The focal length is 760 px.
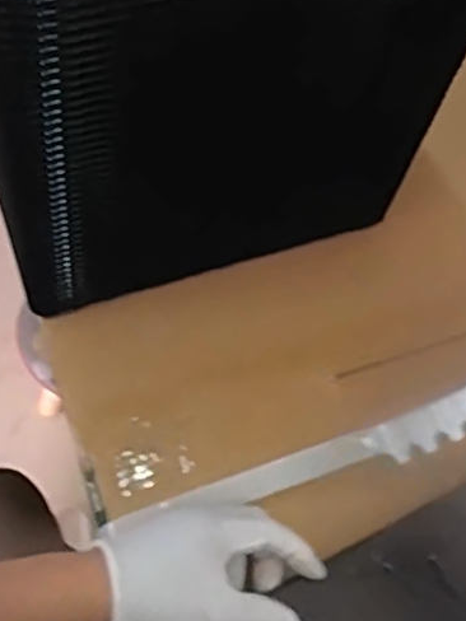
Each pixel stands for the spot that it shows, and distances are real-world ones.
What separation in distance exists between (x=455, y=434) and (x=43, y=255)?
0.330m

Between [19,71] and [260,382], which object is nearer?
[19,71]

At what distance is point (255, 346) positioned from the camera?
649 millimetres

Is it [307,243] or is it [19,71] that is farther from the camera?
[307,243]

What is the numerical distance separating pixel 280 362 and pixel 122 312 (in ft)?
0.453

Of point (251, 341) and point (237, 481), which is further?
point (251, 341)

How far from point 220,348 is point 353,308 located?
125 mm

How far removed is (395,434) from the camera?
22.35 inches

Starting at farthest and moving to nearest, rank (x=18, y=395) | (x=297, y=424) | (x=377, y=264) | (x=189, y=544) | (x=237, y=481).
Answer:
(x=18, y=395) → (x=377, y=264) → (x=297, y=424) → (x=237, y=481) → (x=189, y=544)

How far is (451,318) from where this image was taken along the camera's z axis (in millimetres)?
685

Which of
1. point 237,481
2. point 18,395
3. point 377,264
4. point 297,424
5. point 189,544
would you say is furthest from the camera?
point 18,395

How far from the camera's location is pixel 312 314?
0.671 m

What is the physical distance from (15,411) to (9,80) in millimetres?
970

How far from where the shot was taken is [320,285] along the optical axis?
682 millimetres

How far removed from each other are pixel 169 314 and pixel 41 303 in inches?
4.24

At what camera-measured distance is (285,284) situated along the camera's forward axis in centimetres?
67.4

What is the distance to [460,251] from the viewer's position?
2.358ft

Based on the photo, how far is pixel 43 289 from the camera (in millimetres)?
608

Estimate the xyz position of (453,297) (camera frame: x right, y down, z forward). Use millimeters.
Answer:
(194, -15, 695)

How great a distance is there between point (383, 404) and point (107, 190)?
11.11 inches

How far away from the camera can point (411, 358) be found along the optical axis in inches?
26.24

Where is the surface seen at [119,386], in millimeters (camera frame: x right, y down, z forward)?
(-93, 59, 623)

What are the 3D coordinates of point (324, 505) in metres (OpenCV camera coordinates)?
(0.065, 0.139, 0.591)
